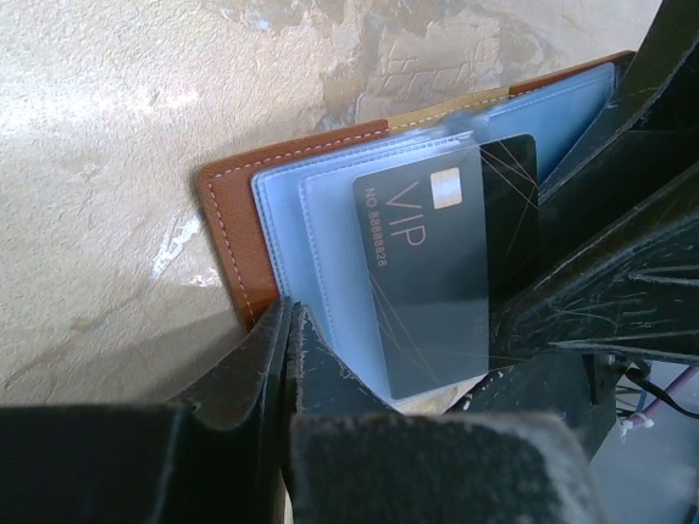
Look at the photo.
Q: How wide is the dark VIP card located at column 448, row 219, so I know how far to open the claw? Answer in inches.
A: 2.0 inches
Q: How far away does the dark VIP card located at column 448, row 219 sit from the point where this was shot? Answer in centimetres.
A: 14.5 centimetres
